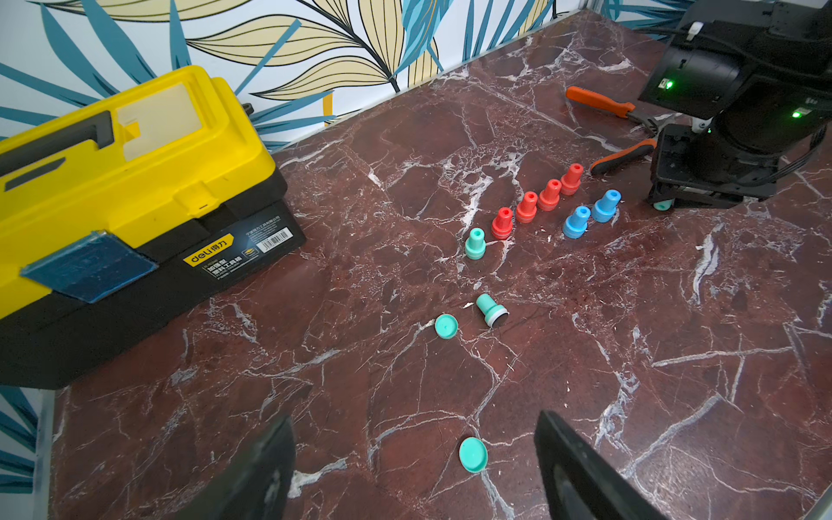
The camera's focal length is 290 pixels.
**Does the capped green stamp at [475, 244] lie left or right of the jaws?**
right

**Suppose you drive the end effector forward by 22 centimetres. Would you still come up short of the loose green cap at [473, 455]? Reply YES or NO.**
NO

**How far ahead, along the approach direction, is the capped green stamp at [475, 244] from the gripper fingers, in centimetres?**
27.1

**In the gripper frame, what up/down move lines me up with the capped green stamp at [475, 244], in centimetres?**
6.2 down

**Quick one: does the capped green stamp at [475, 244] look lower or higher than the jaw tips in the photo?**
higher

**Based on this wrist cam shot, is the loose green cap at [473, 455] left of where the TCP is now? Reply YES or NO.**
NO

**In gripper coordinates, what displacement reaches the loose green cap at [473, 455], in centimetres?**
5.6 right, 19.8 down, 10.8 forward

